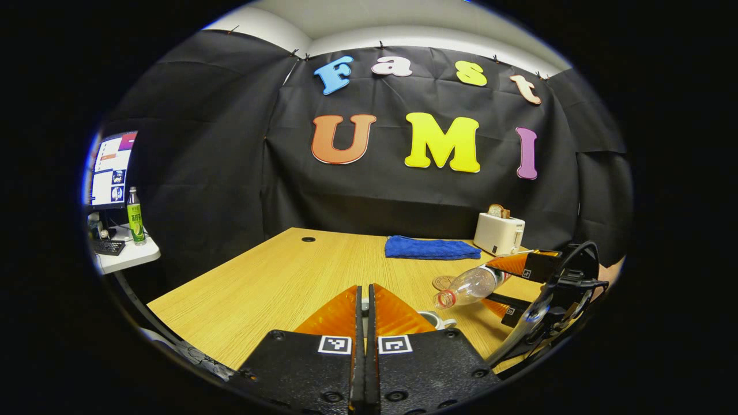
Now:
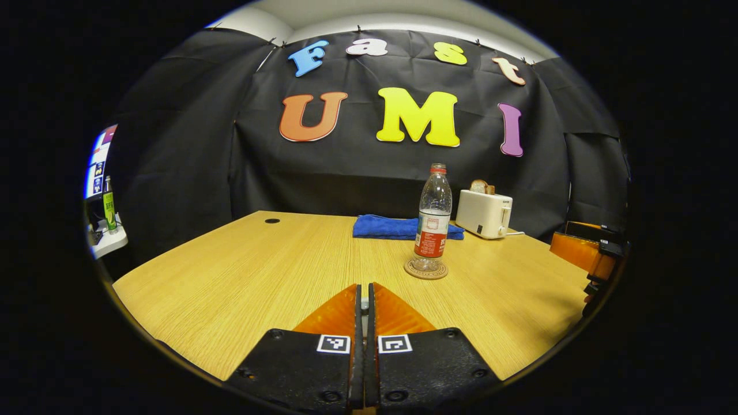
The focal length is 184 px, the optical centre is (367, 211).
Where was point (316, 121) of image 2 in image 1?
[347, 144]
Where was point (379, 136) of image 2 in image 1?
[407, 161]
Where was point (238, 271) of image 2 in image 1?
[293, 289]
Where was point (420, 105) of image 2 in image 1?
[444, 131]
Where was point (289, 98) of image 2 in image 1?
[319, 118]
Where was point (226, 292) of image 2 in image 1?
[288, 309]
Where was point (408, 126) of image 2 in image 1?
[434, 152]
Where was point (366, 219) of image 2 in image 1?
[396, 241]
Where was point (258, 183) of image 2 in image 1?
[290, 201]
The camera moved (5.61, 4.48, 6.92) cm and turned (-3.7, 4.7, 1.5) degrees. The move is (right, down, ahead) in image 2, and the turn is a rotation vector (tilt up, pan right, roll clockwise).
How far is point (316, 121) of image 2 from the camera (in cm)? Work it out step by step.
Same point in image 1: (347, 144)
Lens distortion: too large to triangulate
Depth: about 68.3 cm
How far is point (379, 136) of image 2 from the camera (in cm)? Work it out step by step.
Same point in image 1: (407, 161)
Lens distortion: too large to triangulate
Depth: about 66.8 cm
